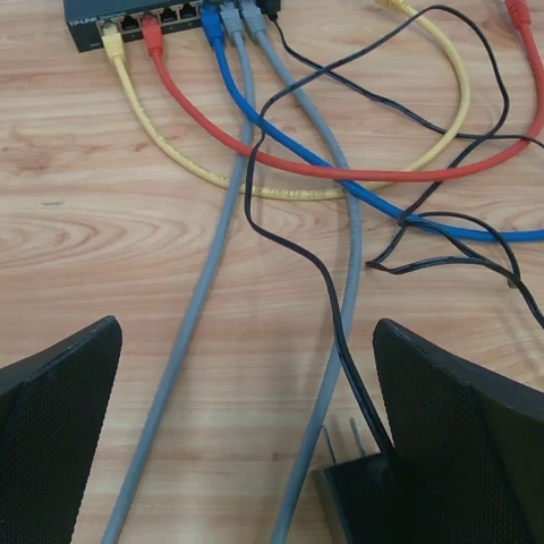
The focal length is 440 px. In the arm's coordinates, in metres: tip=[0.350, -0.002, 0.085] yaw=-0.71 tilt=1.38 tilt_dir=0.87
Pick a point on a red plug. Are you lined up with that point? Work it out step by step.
Red plug: pixel (152, 40)
Where the gripper would land if lowered straight down: (258, 392)
Error right in the image ≈ -0.073 m
Error up in the image ≈ 0.241 m
Image right, in the arm's axes = (cos(yaw), sin(yaw)) = (cos(-0.71), sin(-0.71)) = (0.758, -0.652)
Image up, in the arm's axes = (-sin(yaw), cos(yaw)) = (0.652, 0.758)
Move = error right × image right + error up × image up = -0.073 × (0.758, -0.652) + 0.241 × (0.652, 0.758) = (0.102, 0.230) m
Target = tip + move = (0.350, -0.002) + (0.102, 0.230) = (0.452, 0.228) m
Length of the move = √(0.102² + 0.230²) = 0.252 m
Lined up (within 0.02 m)? 0.252 ≥ 0.02, so no
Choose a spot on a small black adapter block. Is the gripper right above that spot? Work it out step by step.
Small black adapter block: pixel (356, 499)
Where the gripper would land if lowered straight down: (258, 392)
Error right in the image ≈ 0.031 m
Error up in the image ≈ -0.050 m
Image right, in the arm's axes = (cos(yaw), sin(yaw)) = (cos(-0.71), sin(-0.71)) = (0.758, -0.652)
Image up, in the arm's axes = (-sin(yaw), cos(yaw)) = (0.652, 0.758)
Move = error right × image right + error up × image up = 0.031 × (0.758, -0.652) + (-0.050) × (0.652, 0.758) = (-0.009, -0.058) m
Target = tip + move = (0.350, -0.002) + (-0.009, -0.058) = (0.341, -0.060) m
Length of the move = √((-0.009)² + (-0.058)²) = 0.059 m
Lined up (within 0.02 m)? 0.059 ≥ 0.02, so no
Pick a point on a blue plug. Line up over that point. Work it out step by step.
Blue plug: pixel (211, 30)
Where the gripper would land if lowered straight down: (258, 392)
Error right in the image ≈ -0.031 m
Error up in the image ≈ 0.252 m
Image right, in the arm's axes = (cos(yaw), sin(yaw)) = (cos(-0.71), sin(-0.71)) = (0.758, -0.652)
Image up, in the arm's axes = (-sin(yaw), cos(yaw)) = (0.652, 0.758)
Move = error right × image right + error up × image up = -0.031 × (0.758, -0.652) + 0.252 × (0.652, 0.758) = (0.141, 0.211) m
Target = tip + move = (0.350, -0.002) + (0.141, 0.211) = (0.491, 0.209) m
Length of the move = √(0.141² + 0.211²) = 0.254 m
Lined up already (within 0.02 m)? 0.254 ≥ 0.02, so no
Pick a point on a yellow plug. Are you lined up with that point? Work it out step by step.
Yellow plug: pixel (112, 43)
Where the gripper would land if lowered straight down: (258, 392)
Error right in the image ≈ -0.100 m
Error up in the image ≈ 0.237 m
Image right, in the arm's axes = (cos(yaw), sin(yaw)) = (cos(-0.71), sin(-0.71)) = (0.758, -0.652)
Image up, in the arm's axes = (-sin(yaw), cos(yaw)) = (0.652, 0.758)
Move = error right × image right + error up × image up = -0.100 × (0.758, -0.652) + 0.237 × (0.652, 0.758) = (0.079, 0.245) m
Target = tip + move = (0.350, -0.002) + (0.079, 0.245) = (0.429, 0.243) m
Length of the move = √(0.079² + 0.245²) = 0.257 m
Lined up (within 0.02 m)? 0.257 ≥ 0.02, so no
